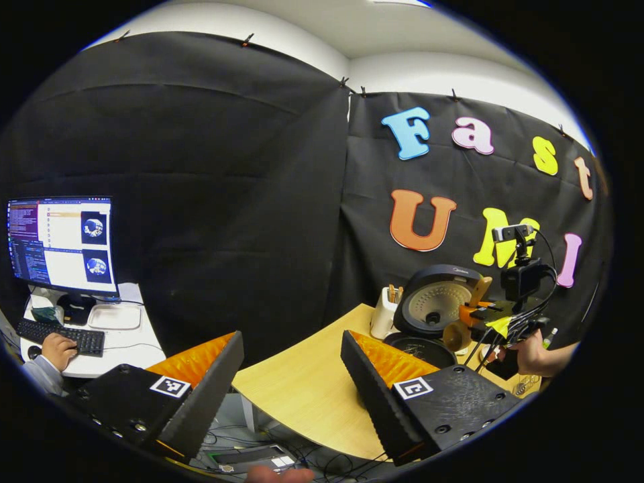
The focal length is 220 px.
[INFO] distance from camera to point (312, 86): 0.780 m.
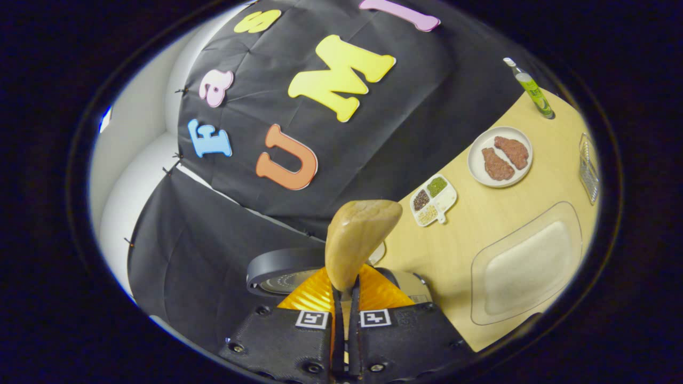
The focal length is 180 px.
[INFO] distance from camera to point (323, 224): 0.883 m.
